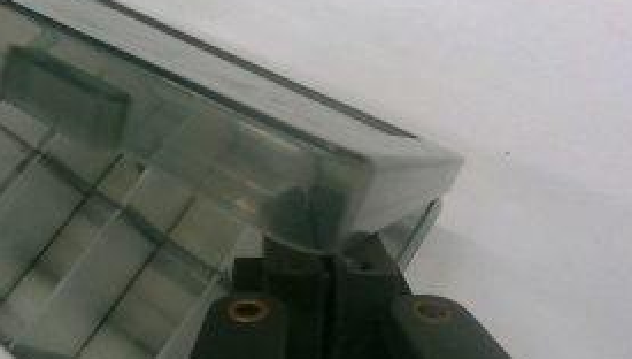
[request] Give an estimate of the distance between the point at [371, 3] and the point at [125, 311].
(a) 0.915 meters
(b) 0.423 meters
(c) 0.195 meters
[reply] c
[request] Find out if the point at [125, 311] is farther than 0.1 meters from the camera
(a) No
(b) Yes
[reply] b
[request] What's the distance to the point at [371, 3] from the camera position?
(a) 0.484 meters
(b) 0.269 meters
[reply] b
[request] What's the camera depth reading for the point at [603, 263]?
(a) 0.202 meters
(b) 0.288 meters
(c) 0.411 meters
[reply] a
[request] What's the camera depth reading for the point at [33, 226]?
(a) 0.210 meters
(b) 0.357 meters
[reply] a
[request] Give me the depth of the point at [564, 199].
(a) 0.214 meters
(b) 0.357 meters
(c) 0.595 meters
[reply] a
